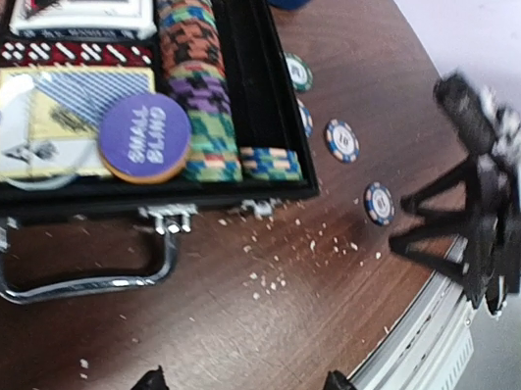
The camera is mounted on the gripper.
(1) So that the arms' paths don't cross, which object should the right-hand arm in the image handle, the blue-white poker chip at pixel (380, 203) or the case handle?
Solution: the blue-white poker chip
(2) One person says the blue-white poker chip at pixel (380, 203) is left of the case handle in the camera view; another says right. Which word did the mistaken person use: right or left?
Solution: left
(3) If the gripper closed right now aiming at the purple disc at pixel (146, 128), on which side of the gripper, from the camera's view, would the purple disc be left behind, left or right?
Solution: left
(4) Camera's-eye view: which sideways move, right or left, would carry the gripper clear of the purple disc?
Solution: right
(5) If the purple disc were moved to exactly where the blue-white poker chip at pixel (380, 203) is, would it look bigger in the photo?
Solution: no
